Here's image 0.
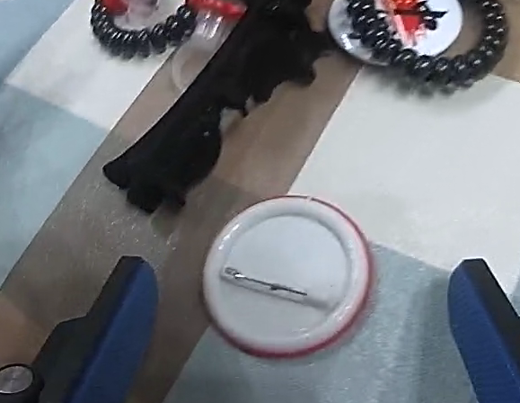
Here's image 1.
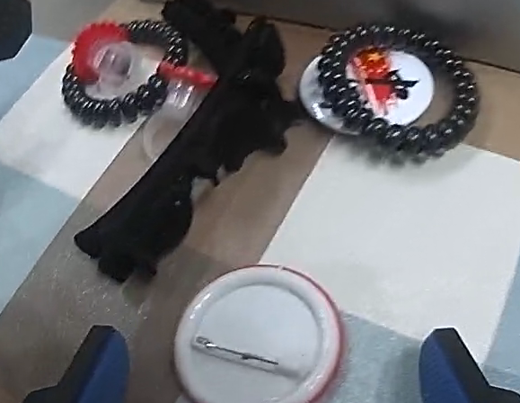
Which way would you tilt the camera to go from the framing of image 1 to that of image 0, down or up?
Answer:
Down.
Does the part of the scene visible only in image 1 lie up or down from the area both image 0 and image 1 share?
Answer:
Up.
